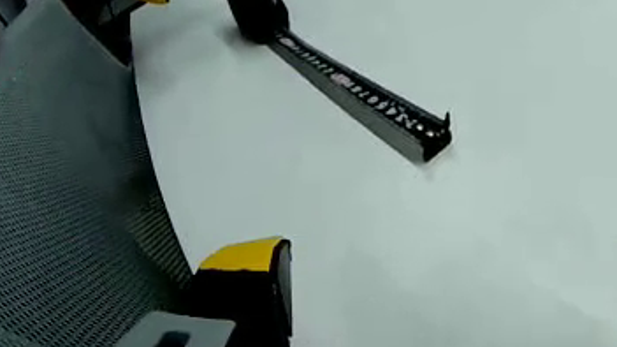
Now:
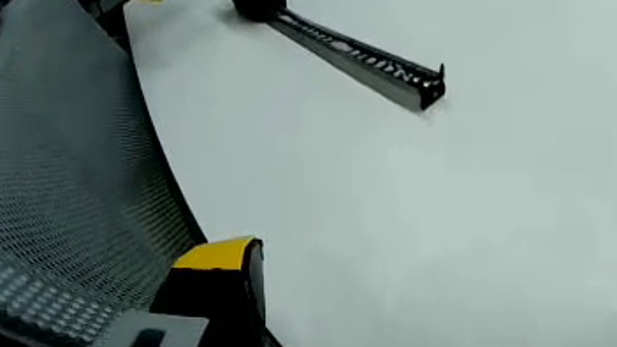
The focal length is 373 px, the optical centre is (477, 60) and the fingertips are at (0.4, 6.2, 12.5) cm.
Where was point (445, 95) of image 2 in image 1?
[450, 145]
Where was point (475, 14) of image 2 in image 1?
[487, 41]
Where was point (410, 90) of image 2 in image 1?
[413, 139]
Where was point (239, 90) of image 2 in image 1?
[237, 124]
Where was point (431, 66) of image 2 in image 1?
[437, 113]
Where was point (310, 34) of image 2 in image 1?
[311, 62]
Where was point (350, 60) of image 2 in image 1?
[351, 97]
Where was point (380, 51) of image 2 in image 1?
[383, 90]
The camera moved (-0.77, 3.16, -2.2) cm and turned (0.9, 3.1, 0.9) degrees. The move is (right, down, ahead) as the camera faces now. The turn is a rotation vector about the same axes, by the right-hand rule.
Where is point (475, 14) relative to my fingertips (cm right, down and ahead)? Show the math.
Match in image 1: (487, 41)
Lens distortion: small
Corrected for the turn = (487, 41) rotated by (-0.9, -3.1, -0.9) degrees = (467, 47)
Shift in y = 47 - 14 = 33 px
Pixels from centre = 47 - 60 = -13 px
Depth = (focal length * move down - pixels from centre * move ahead) / shift = (373 * 3.16 - (-13) * (-2.2)) / 33 = (1178.68 - 28.6) / 33 = 1150.08 / 33 = 34.9 cm
Right of the camera = (x - centre x) * depth / focal length = (475 - 477) * 34.9 / 373 = -0.2 cm
Down from the camera = (y - centre y) * depth / focal length = (14 - 60) * 34.9 / 373 = -4.3 cm
From the fingertips = (right, down, depth) - fingertips = (-0.2, -4.3, 34.9) - (0.4, 6.2, 12.5) = (-0.6, -10.5, 22.4) cm
Between the fingers? no
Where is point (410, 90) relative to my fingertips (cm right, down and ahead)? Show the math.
Match in image 1: (413, 139)
Lens distortion: small
Corrected for the turn = (413, 139) rotated by (-0.9, -3.1, -0.9) degrees = (393, 147)
Shift in y = 147 - 90 = 57 px
Pixels from centre = 147 - 60 = 87 px
Depth = (focal length * move down - pixels from centre * move ahead) / shift = (373 * 3.16 - 87 * (-2.2)) / 57 = (1178.68 - (-191.4)) / 57 = 1370.08 / 57 = 24.0 cm
Right of the camera = (x - centre x) * depth / focal length = (410 - 477) * 24.0 / 373 = -4.3 cm
Down from the camera = (y - centre y) * depth / focal length = (90 - 60) * 24.0 / 373 = 1.9 cm
From the fingertips = (right, down, depth) - fingertips = (-4.3, 1.9, 24.0) - (0.4, 6.2, 12.5) = (-4.7, -4.3, 11.5) cm
Between the fingers? no
